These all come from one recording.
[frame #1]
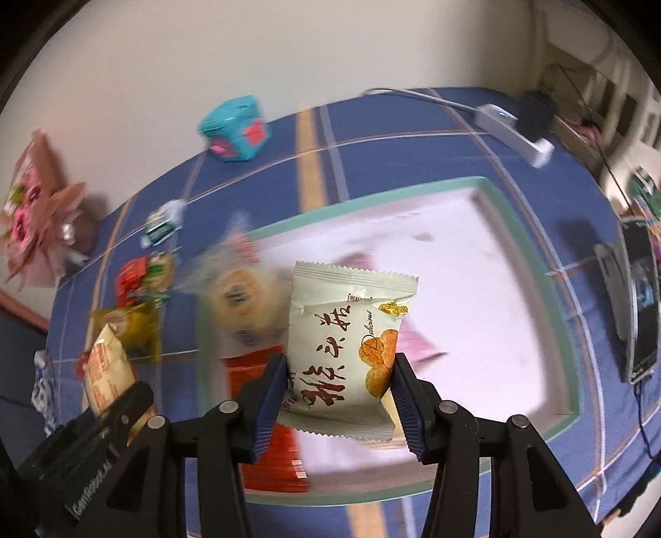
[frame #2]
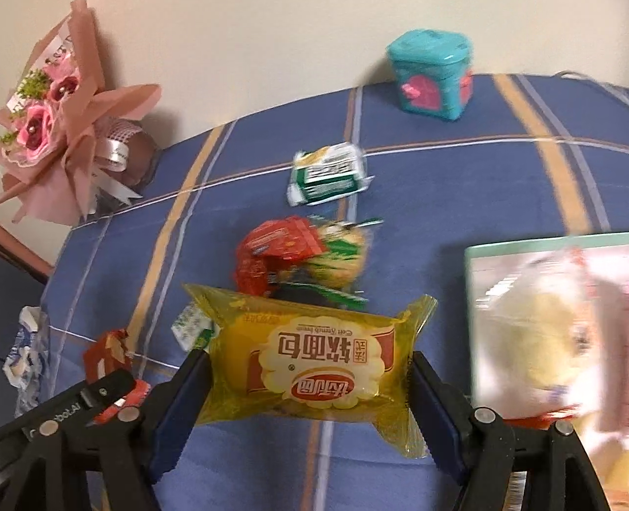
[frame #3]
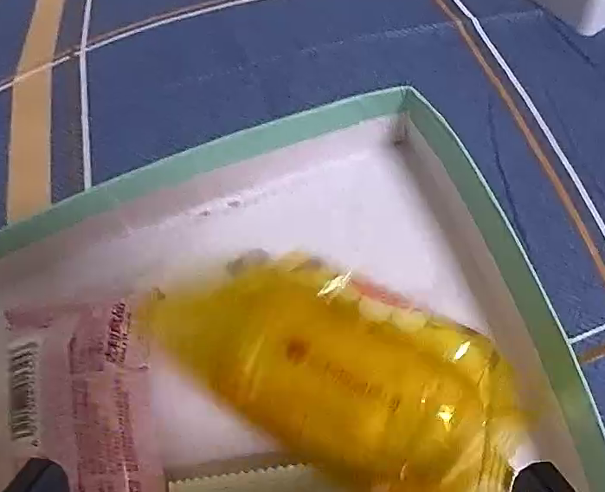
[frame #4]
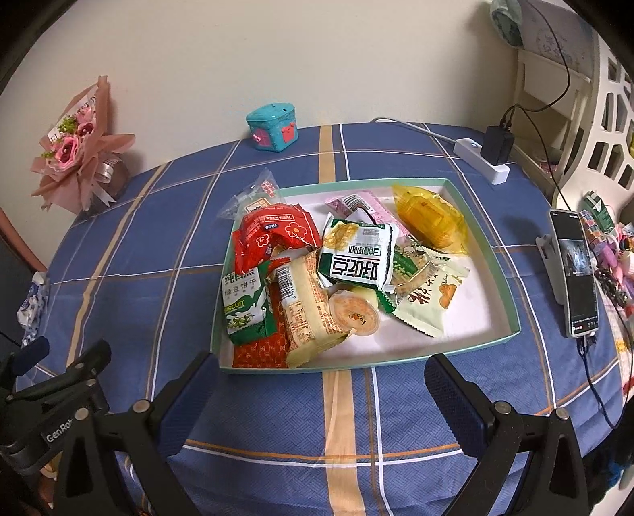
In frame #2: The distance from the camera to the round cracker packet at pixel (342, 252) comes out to 22.4 cm.
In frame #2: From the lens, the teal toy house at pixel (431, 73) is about 24.2 cm away.
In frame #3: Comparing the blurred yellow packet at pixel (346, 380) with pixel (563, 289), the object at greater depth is pixel (563, 289).
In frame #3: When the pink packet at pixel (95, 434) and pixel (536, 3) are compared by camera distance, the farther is pixel (536, 3).
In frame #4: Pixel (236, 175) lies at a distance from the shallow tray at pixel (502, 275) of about 43.3 cm.
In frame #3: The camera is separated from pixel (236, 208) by 20.9 cm.
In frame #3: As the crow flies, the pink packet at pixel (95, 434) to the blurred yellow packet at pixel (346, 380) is 7.3 cm.
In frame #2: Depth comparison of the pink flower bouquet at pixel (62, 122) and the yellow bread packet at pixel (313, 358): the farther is the pink flower bouquet.
